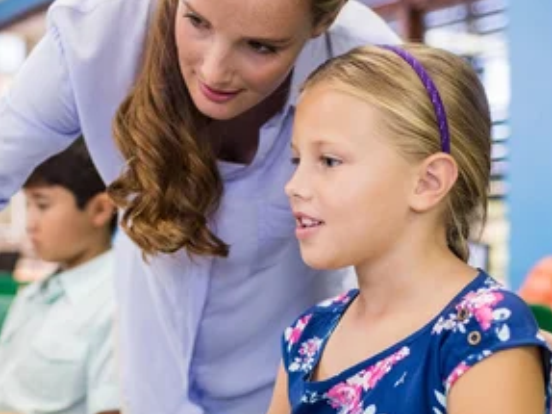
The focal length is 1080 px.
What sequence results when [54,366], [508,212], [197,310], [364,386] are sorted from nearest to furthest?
[364,386], [197,310], [54,366], [508,212]

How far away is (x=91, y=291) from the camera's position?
2020 mm

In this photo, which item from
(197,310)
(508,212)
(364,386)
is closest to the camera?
(364,386)

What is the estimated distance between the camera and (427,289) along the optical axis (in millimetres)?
1129

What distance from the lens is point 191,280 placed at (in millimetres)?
1480

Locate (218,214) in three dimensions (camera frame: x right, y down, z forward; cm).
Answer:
(-8, 1, 145)

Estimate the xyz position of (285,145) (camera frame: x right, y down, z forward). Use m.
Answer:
(0.01, -0.08, 1.45)

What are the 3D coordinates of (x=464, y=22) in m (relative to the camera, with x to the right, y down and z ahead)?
(0.82, -0.81, 4.93)

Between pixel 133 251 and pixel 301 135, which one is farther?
pixel 133 251

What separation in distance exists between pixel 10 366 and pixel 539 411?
1363 millimetres

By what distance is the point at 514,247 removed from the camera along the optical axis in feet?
14.5

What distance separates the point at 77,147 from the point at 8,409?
0.53 m

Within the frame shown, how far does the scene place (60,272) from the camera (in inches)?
84.5

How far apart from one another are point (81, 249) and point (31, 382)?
0.29 metres

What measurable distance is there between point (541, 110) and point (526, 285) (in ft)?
3.39

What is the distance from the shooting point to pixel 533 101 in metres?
4.40

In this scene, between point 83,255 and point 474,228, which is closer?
point 474,228

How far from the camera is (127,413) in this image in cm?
159

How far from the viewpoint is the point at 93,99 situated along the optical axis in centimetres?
146

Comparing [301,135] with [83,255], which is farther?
[83,255]

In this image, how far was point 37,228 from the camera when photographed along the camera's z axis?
2110 mm

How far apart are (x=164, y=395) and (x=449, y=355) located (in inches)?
24.5

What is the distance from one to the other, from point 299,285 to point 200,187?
217 millimetres
